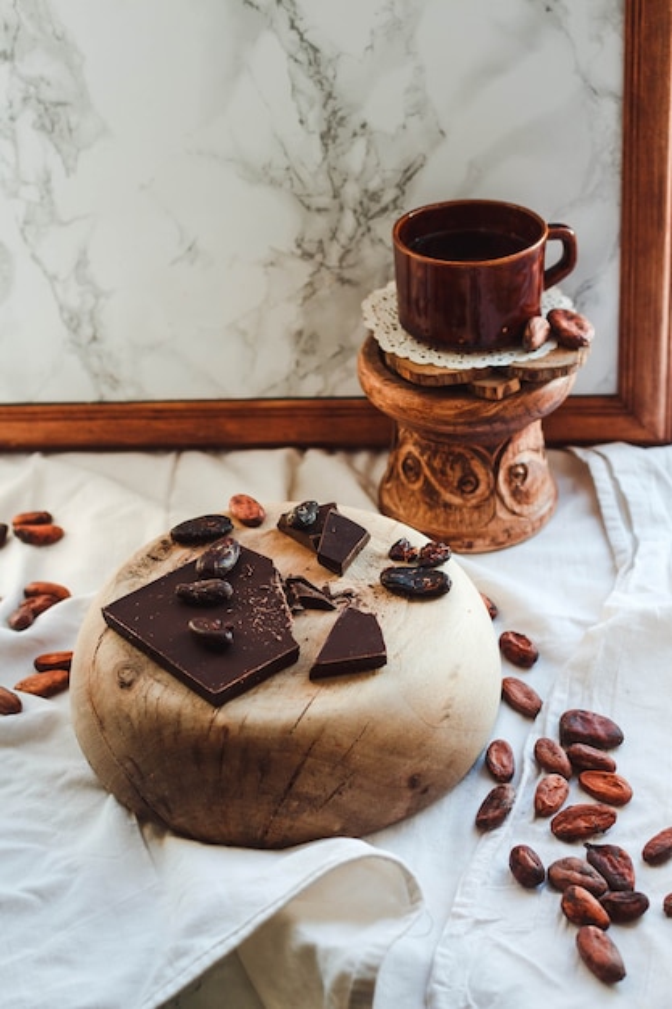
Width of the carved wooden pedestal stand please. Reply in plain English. My estimate is 132 mm.
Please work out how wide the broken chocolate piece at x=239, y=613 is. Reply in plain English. Maybe 88 mm.
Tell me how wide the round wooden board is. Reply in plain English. About 197 mm across.
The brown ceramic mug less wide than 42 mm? no
